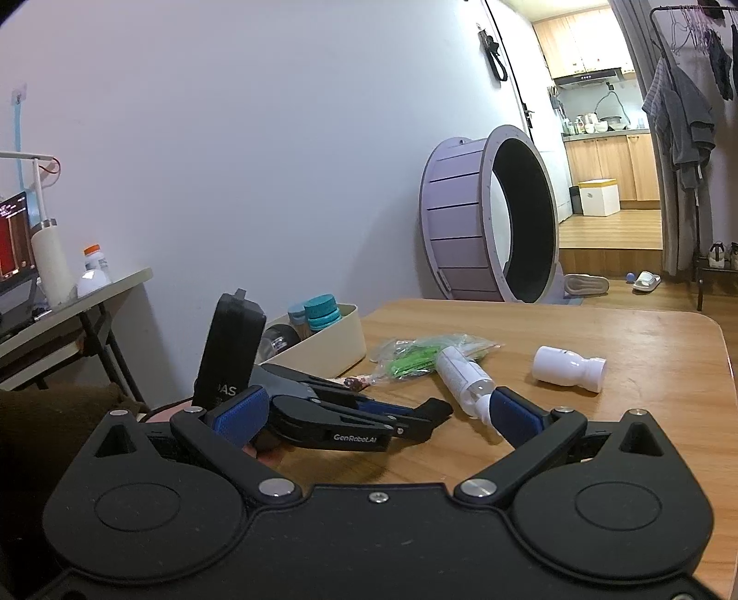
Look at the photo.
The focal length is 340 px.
* **point-to-point distance the surface at (x=639, y=111)–the surface at (x=306, y=40) (cm):** 350
* **nearer the camera, the surface at (x=136, y=114) or the surface at (x=579, y=99):** surface at (x=136, y=114)
* **the surface at (x=294, y=333) z-depth (cm):** 48
* **range to the surface at (x=228, y=315) (cm):** 19
* **Euclidean distance the surface at (x=228, y=315) to the surface at (x=136, y=114) (cm):** 92
